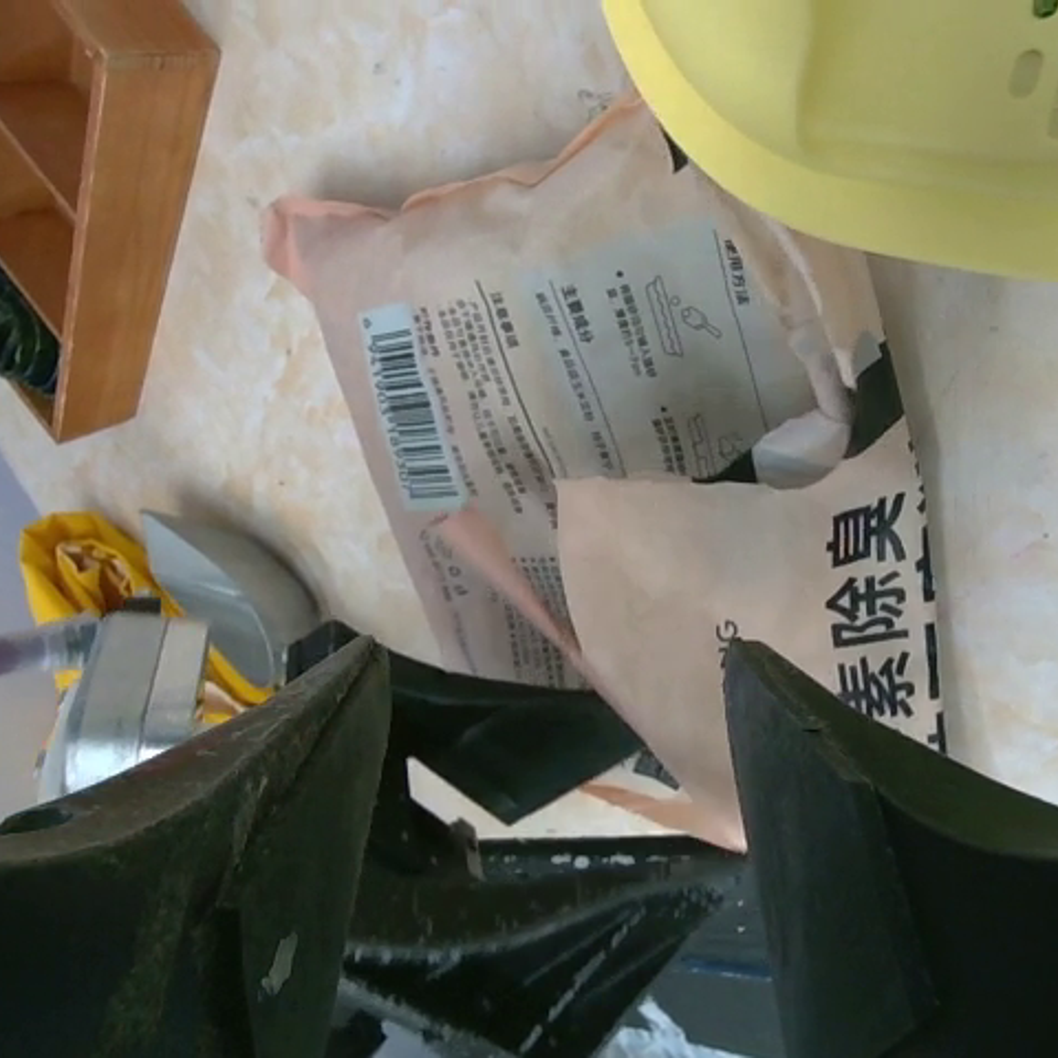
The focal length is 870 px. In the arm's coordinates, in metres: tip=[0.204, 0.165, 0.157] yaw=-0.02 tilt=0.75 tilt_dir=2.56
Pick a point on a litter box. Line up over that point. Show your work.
Litter box: at (915, 155)
Where the gripper would land: (849, 441)
Gap right in the picture ≈ 0.028 m
Gap up in the picture ≈ 0.078 m
Picture right, in the arm's axes = (cos(yaw), sin(yaw)) = (cos(-0.02), sin(-0.02)) = (1.000, -0.020)
Picture up, in the arm's axes = (-sin(yaw), cos(yaw)) = (0.020, 1.000)
Move = gap right * picture right + gap up * picture up = 0.028 * (1.000, -0.020) + 0.078 * (0.020, 1.000) = (0.030, 0.077) m
Target = tip + move = (0.204, 0.165) + (0.030, 0.077) = (0.234, 0.242) m
Distance to move = sqrt(0.030^2 + 0.077^2) = 0.083 m
Lined up already (within 0.02 m)? 0.083 >= 0.02, so no
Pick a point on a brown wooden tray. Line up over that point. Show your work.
Brown wooden tray: at (133, 221)
Where the gripper would land: (849, 441)
Gap right in the picture ≈ -0.342 m
Gap up in the picture ≈ 0.026 m
Picture right, in the arm's axes = (cos(yaw), sin(yaw)) = (cos(-0.02), sin(-0.02)) = (1.000, -0.020)
Picture up, in the arm's axes = (-sin(yaw), cos(yaw)) = (0.020, 1.000)
Move = gap right * picture right + gap up * picture up = -0.342 * (1.000, -0.020) + 0.026 * (0.020, 1.000) = (-0.341, 0.033) m
Target = tip + move = (0.204, 0.165) + (-0.341, 0.033) = (-0.137, 0.198) m
Distance to move = sqrt((-0.341)^2 + 0.033^2) = 0.343 m
Lined up already (within 0.02 m)? 0.343 >= 0.02, so no
